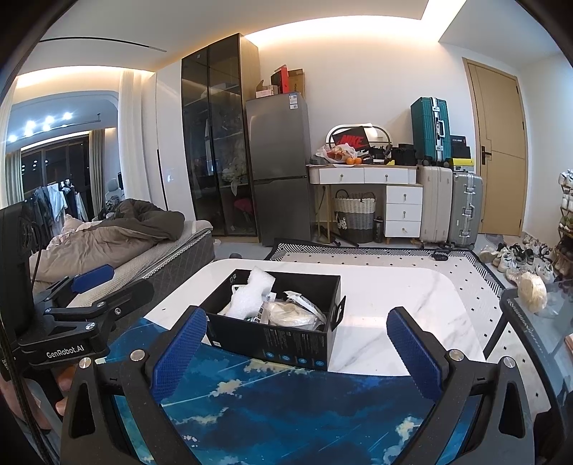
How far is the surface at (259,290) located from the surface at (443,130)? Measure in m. A straight line from the surface at (259,290) to the surface at (443,130) would be 2.00 m long.
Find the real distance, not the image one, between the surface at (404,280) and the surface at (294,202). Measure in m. Going straight from the surface at (404,280) to the surface at (294,202) covers 1.59 m.
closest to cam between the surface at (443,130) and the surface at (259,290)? In the depth comparison of the surface at (443,130) and the surface at (259,290), the closer one is the surface at (259,290).
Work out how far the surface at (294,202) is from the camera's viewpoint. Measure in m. The distance from the camera to the surface at (294,202) is 1.90 m.
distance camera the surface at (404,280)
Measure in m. From the viewpoint of this photo, the surface at (404,280) is 0.40 m away.
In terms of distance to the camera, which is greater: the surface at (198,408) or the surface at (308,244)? Of the two, the surface at (198,408) and the surface at (308,244), the farther is the surface at (308,244).
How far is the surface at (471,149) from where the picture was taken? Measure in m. The surface at (471,149) lies at roughly 1.56 m from the camera.
